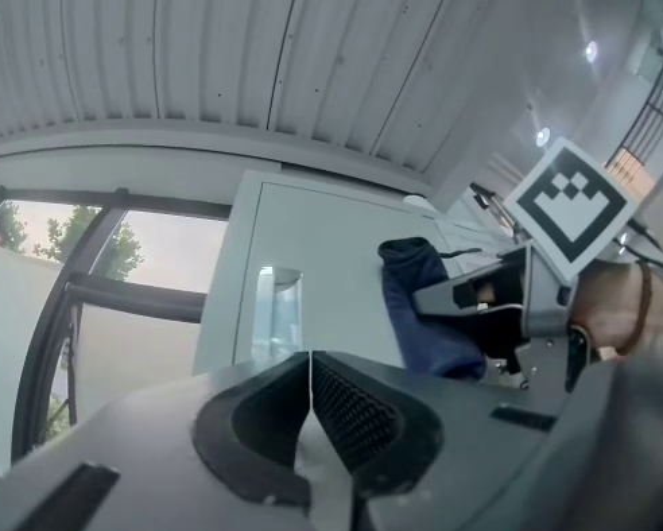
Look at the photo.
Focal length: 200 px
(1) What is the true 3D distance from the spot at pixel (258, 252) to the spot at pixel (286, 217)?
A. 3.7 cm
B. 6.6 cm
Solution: B. 6.6 cm
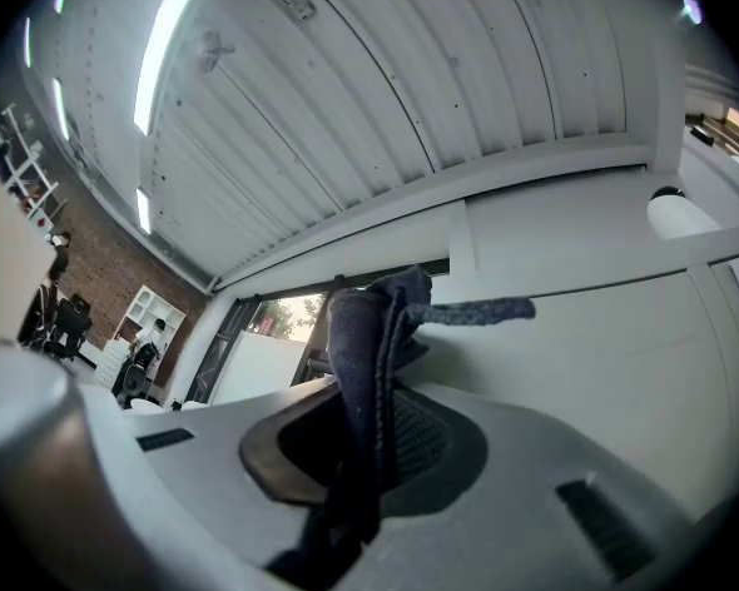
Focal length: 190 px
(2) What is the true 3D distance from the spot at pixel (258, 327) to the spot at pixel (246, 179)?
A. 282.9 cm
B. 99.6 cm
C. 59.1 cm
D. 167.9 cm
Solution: D. 167.9 cm
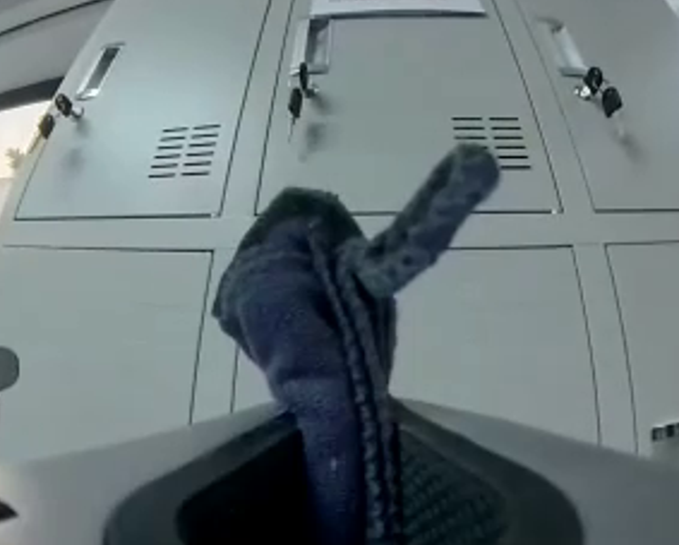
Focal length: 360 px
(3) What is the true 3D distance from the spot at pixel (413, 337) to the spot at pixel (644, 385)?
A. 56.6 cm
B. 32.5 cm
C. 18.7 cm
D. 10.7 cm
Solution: C. 18.7 cm
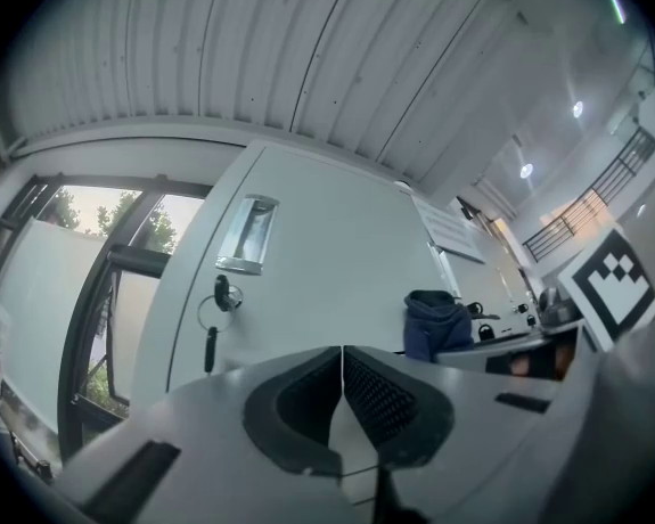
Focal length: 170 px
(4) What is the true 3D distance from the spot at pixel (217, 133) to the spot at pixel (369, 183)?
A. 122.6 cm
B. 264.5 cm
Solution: A. 122.6 cm
